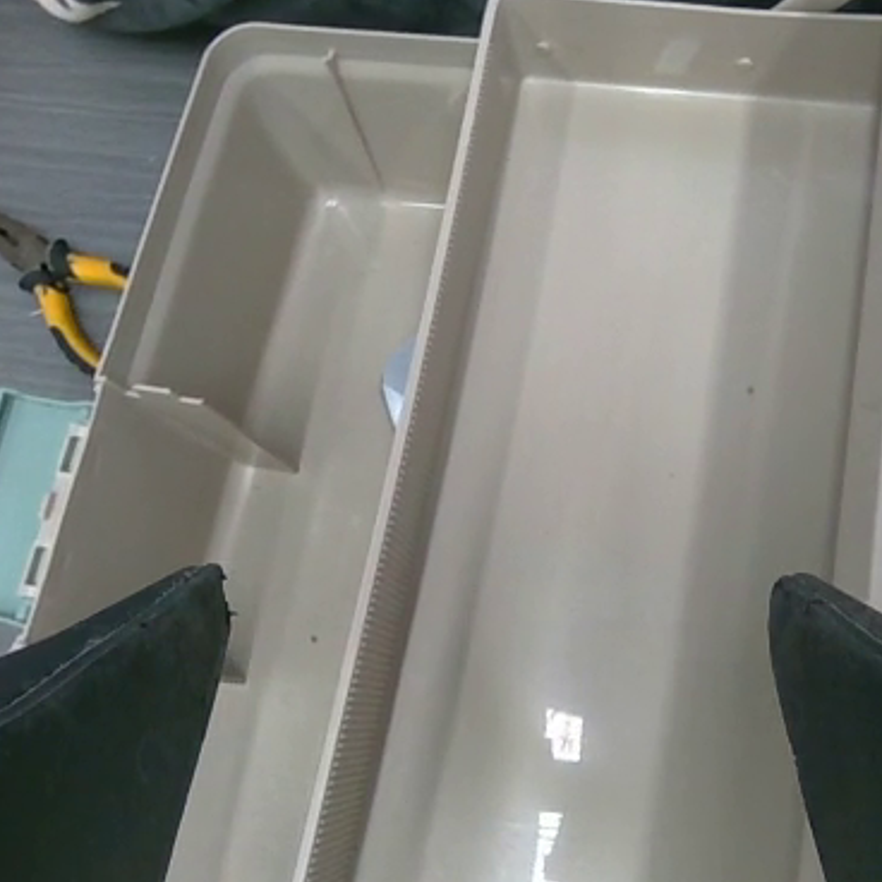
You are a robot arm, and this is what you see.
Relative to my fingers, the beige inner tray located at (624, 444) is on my right.
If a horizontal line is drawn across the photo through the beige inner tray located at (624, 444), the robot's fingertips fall below it.
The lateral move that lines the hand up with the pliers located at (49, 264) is 9 in to the left.
